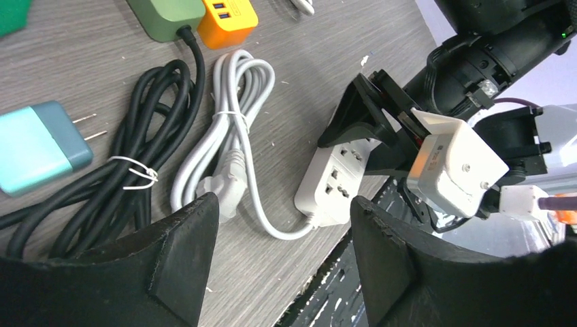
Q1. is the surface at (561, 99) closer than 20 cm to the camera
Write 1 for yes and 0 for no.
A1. 0

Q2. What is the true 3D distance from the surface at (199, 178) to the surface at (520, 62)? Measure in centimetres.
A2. 25

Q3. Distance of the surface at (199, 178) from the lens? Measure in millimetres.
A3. 221

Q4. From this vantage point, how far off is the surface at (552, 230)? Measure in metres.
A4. 0.80

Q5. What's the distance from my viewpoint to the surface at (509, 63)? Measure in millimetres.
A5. 207

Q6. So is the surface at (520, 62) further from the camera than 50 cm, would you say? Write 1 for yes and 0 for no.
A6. 0

